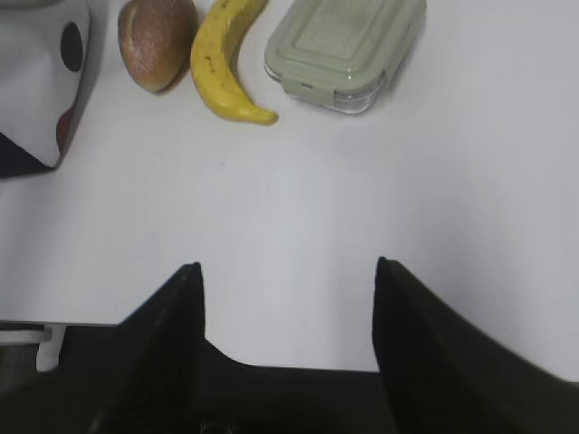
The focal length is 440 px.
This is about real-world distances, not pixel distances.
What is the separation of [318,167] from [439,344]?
0.307m

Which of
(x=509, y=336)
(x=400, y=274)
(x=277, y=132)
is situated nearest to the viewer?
(x=400, y=274)

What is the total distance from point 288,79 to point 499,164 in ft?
0.596

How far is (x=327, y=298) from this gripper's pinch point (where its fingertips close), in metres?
0.220

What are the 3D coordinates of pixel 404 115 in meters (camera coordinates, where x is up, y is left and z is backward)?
(0.075, -0.099, -0.388)

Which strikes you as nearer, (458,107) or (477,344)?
(477,344)

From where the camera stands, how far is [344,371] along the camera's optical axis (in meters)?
0.313

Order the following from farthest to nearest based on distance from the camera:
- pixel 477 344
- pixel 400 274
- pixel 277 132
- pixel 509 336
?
pixel 277 132, pixel 509 336, pixel 400 274, pixel 477 344

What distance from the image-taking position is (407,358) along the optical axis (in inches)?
3.67

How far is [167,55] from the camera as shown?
415 millimetres

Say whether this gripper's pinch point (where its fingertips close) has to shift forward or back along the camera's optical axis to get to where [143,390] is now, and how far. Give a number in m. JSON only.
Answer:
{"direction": "back", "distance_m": 0.047}

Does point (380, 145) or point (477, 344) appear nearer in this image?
point (477, 344)

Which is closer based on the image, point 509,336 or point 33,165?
point 509,336

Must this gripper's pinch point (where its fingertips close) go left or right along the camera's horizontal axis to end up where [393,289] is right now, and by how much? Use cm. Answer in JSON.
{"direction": "right", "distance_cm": 2.4}

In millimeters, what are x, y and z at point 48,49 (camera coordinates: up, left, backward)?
(133, 214, -394)

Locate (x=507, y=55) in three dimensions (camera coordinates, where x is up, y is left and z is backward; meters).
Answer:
(0.128, -0.191, -0.396)

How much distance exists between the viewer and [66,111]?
1.402ft

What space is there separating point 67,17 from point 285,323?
1.172 feet

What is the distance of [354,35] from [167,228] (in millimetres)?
222

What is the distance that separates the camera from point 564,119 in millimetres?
361

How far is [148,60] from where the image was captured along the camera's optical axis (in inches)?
16.13

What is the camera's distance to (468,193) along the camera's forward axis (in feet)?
1.144

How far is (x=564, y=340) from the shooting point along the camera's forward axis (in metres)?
0.297

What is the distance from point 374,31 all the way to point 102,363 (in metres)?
0.338

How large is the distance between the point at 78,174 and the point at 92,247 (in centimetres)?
8.0

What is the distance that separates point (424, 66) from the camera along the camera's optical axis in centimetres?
40.6

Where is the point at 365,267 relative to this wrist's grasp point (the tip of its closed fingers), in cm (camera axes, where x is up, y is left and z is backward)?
(-2.5, -5.8, -21.8)
